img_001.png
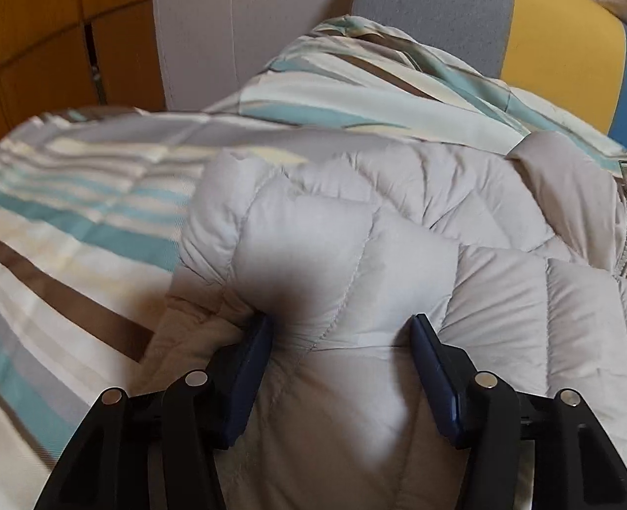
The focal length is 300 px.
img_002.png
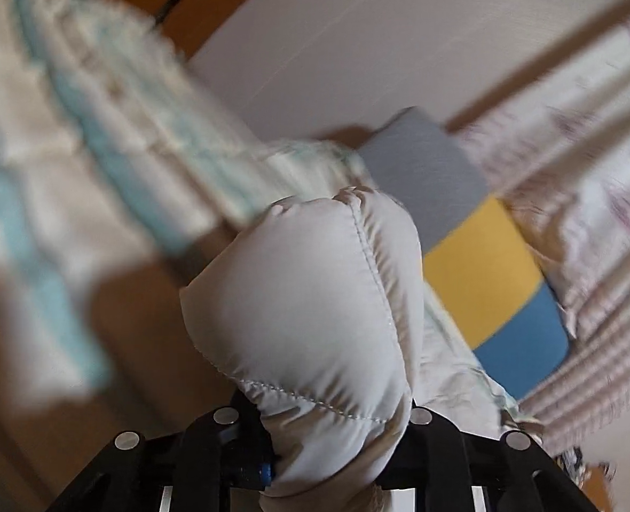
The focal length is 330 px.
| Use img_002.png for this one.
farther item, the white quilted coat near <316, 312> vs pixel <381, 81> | pixel <381, 81> |
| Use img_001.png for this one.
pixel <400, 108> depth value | 0.301m |
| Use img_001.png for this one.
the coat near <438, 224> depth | 0.139m |
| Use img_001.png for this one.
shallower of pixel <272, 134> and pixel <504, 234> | pixel <504, 234> |
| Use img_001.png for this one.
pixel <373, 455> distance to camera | 0.077m |
